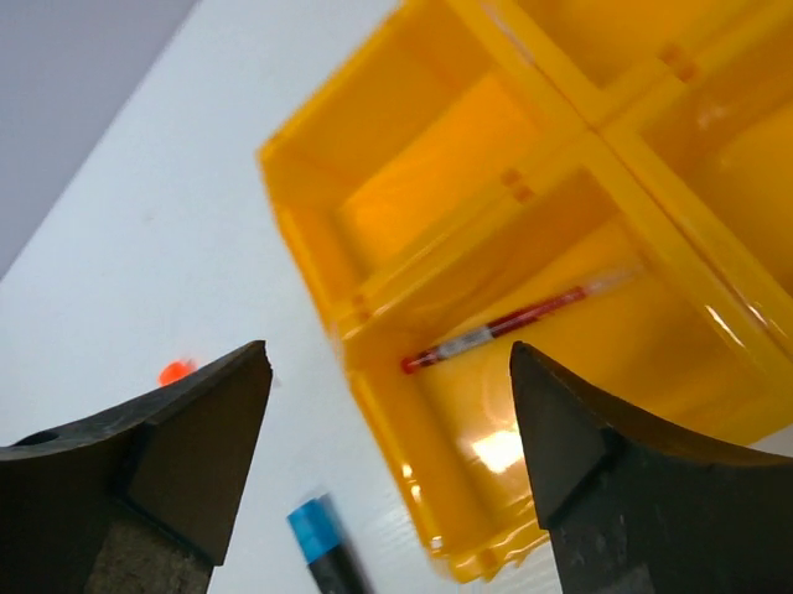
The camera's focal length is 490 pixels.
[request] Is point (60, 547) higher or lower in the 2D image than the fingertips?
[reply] lower
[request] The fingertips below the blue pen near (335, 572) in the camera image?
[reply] no
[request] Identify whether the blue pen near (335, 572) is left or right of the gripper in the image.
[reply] left
